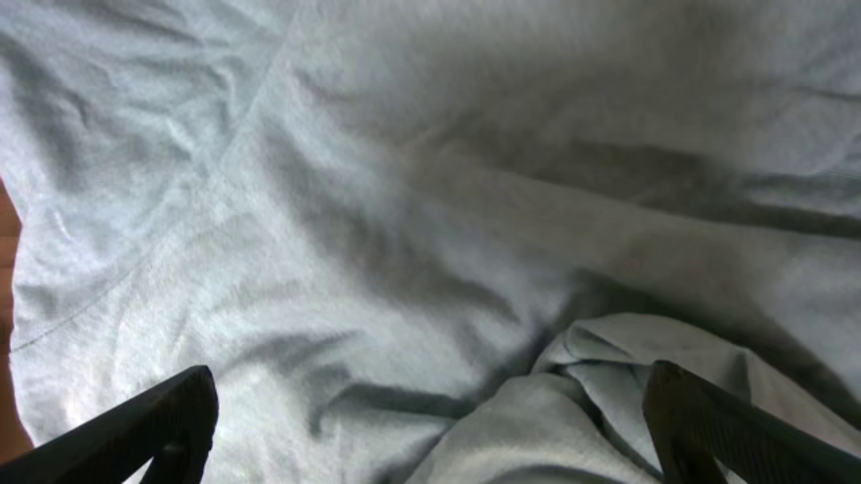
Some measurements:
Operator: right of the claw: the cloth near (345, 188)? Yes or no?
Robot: No.
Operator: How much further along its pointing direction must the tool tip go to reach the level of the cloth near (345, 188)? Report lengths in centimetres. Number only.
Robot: 9.1
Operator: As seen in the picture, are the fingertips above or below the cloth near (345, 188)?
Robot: Below.
